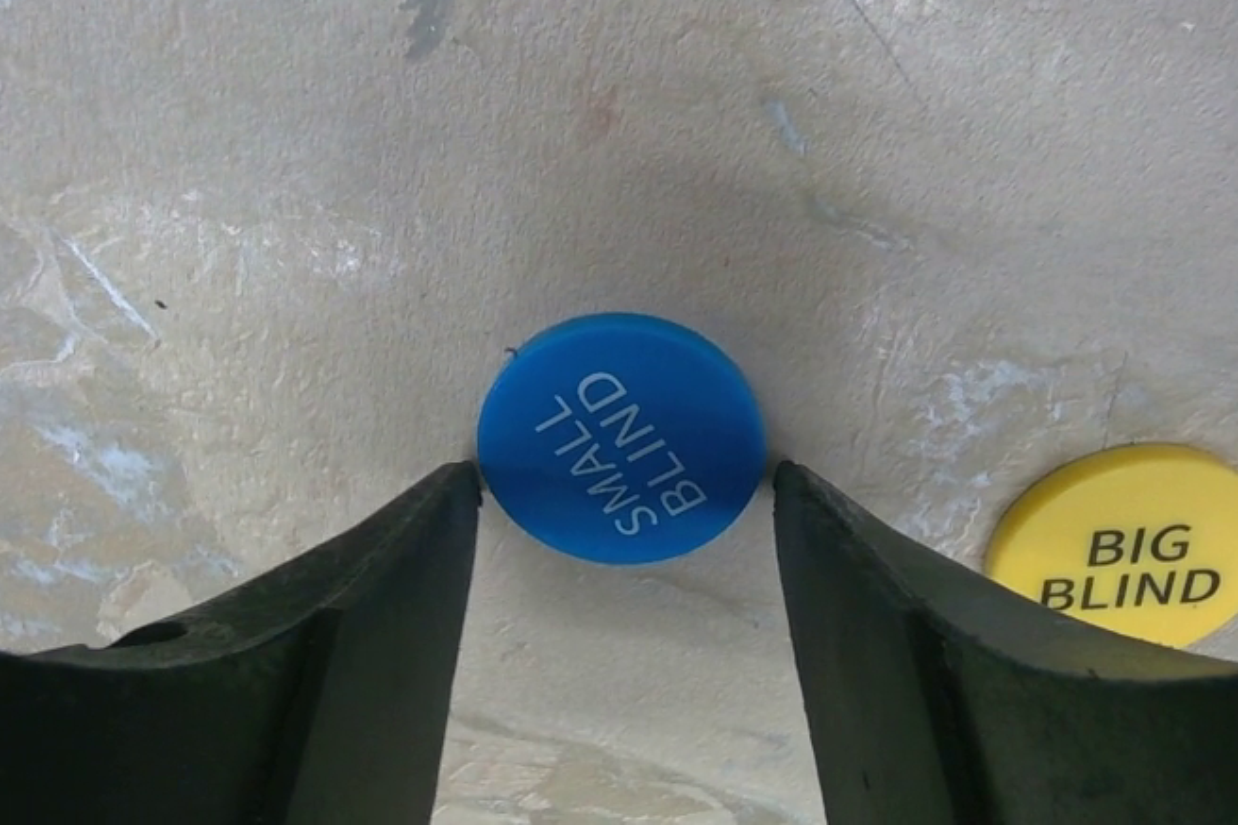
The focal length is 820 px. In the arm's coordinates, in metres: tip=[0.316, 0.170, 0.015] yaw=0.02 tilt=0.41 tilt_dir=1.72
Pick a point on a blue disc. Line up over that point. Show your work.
Blue disc: pixel (618, 429)
Going straight down, the gripper lands at: (620, 522)
Error right in the picture ≈ -0.001 m
Error up in the picture ≈ 0.020 m
Picture right, in the arm's axes = (cos(yaw), sin(yaw)) = (cos(0.02), sin(0.02)) = (1.000, 0.020)
Picture up, in the arm's axes = (-sin(yaw), cos(yaw)) = (-0.020, 1.000)
Move = error right · picture right + error up · picture up = -0.001 · (1.000, 0.020) + 0.020 · (-0.020, 1.000) = (-0.001, 0.020) m
Goal = tip + move = (0.316, 0.170) + (-0.001, 0.020) = (0.315, 0.190) m
Length of the move = √((-0.001)² + 0.020²) = 0.02002 m
Already lined up (within 0.02 m)? 0.02002 ≥ 0.02, so no
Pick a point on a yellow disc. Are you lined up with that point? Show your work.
Yellow disc: pixel (1135, 542)
Going straight down, the gripper lands at: (620, 522)
Error right in the picture ≈ 0.094 m
Error up in the picture ≈ -0.003 m
Picture right, in the arm's axes = (cos(yaw), sin(yaw)) = (cos(0.02), sin(0.02)) = (1.000, 0.020)
Picture up, in the arm's axes = (-sin(yaw), cos(yaw)) = (-0.020, 1.000)
Move = error right · picture right + error up · picture up = 0.094 · (1.000, 0.020) + (-0.003) · (-0.020, 1.000) = (0.094, -0.001) m
Goal = tip + move = (0.316, 0.170) + (0.094, -0.001) = (0.410, 0.169) m
Length of the move = √(0.094² + (-0.001)²) = 0.094 m
Lined up (within 0.02 m)? 0.094 ≥ 0.02, so no
